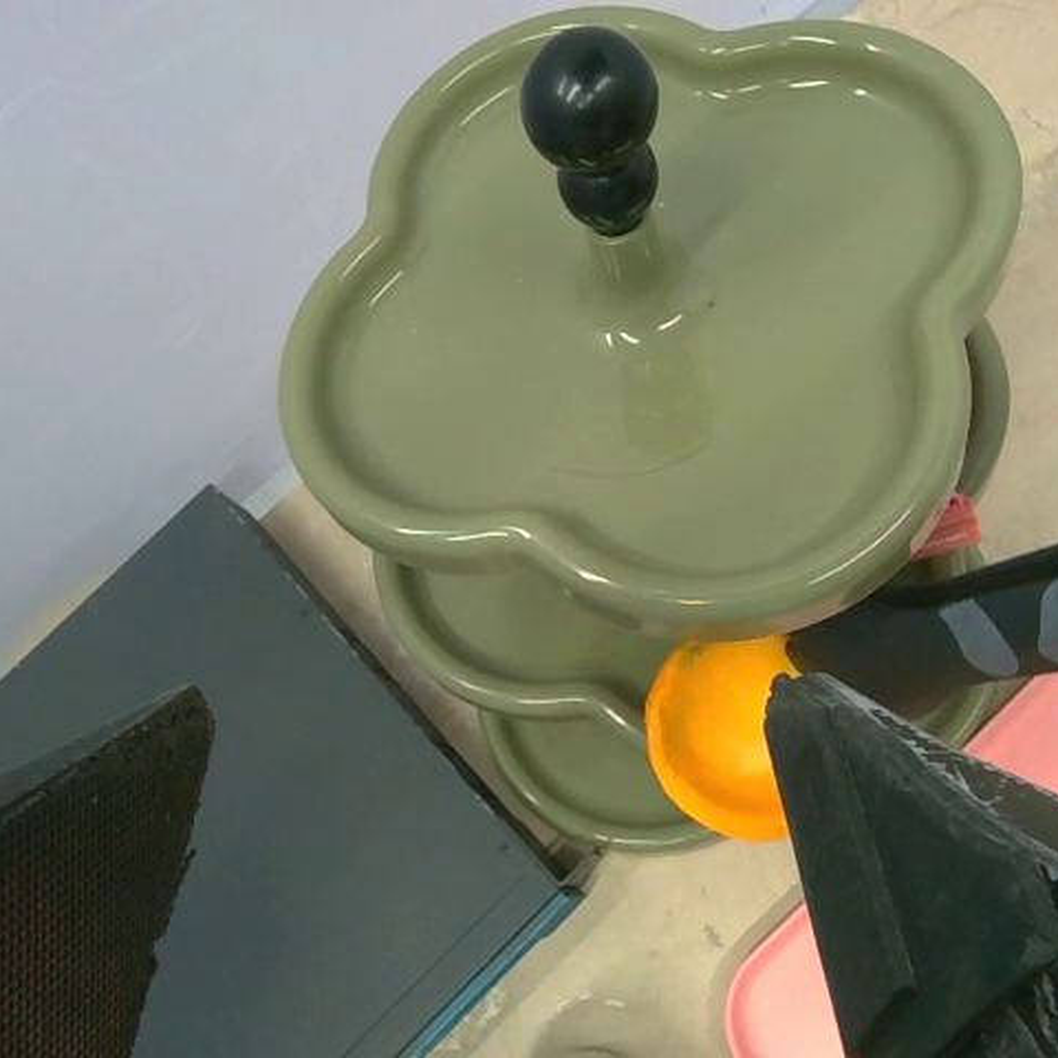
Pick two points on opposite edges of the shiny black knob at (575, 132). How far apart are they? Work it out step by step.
Physical size ≈ 2.6 cm
Edges: (527, 132), (649, 132)
Apparent size = 649 - 527 = 122 px
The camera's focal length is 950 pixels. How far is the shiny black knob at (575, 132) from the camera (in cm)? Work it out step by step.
Distance from the camera = focal length × physical size / apparent size = 950 × 2.6 / 122 = 20.2 cm
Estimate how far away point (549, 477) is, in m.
0.246
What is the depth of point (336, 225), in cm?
49.4
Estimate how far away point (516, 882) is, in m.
0.408
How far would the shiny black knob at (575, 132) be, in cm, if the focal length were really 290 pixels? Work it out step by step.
Distance from the camera = focal length × physical size / apparent size = 290 × 2.6 / 122 = 6.2 cm
